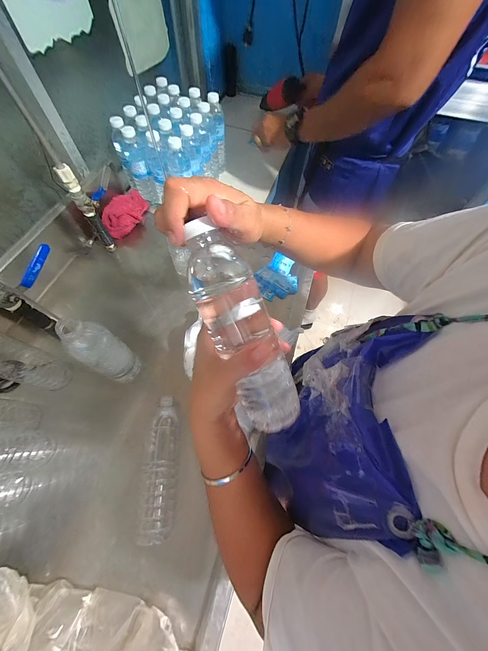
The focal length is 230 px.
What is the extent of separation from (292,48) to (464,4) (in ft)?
1.88

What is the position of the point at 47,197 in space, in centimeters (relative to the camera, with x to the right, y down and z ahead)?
(-48.8, -31.7, 57.7)

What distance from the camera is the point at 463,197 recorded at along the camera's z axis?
1204mm

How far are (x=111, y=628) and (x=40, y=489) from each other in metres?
0.23

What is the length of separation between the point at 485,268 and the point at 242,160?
3.202 ft

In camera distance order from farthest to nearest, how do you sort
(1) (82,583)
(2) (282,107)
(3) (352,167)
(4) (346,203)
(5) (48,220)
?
(2) (282,107) > (4) (346,203) > (3) (352,167) > (5) (48,220) > (1) (82,583)

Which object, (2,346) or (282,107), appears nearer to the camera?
(2,346)

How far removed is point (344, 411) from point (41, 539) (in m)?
0.51

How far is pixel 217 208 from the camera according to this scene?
171 mm

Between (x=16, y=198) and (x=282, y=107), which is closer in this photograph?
(x=16, y=198)

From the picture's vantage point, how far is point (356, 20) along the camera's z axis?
516mm

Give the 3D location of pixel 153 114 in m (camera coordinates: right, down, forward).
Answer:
(-0.242, -0.565, 0.621)

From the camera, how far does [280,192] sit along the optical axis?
843mm

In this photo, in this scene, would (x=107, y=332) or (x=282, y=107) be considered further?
(x=282, y=107)

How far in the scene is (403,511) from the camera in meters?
0.14

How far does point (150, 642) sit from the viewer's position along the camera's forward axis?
0.32m

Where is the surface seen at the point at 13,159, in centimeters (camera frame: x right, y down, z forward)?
(-49.8, -35.9, 50.3)

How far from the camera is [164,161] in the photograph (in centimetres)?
61.0

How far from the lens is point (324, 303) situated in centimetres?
153.5

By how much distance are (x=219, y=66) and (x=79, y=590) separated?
1.58m

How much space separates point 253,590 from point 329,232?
1.364ft

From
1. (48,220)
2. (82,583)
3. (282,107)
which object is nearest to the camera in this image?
(82,583)

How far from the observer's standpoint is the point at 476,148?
39.39 inches
